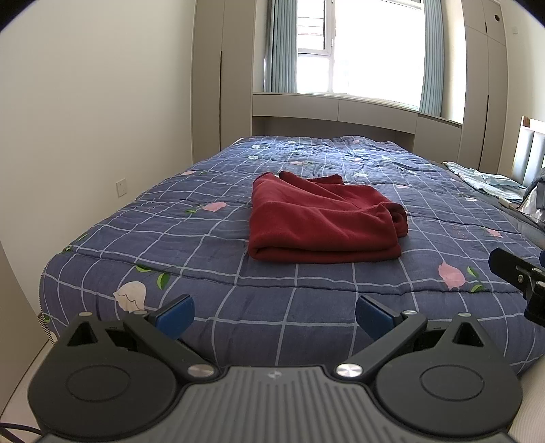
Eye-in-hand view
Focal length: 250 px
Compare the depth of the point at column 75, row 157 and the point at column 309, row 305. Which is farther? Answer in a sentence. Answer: The point at column 75, row 157 is the more distant one.
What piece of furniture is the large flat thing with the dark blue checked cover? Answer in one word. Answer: Bed
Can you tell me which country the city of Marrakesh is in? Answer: Marrakesh is in Morocco.
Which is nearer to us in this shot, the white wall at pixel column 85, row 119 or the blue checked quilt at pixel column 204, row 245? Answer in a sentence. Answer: The blue checked quilt is nearer the lens.
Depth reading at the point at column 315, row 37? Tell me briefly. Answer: Roughly 200.1 cm from the viewpoint.
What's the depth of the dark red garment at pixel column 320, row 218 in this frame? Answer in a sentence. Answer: The dark red garment at pixel column 320, row 218 sits about 32.2 cm away.
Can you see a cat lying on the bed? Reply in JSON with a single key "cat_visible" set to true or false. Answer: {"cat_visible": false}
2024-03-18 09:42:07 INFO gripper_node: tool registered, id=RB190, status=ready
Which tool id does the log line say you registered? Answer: Tool id RB190
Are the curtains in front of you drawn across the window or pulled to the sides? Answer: The curtains are pulled to the sides of the window.
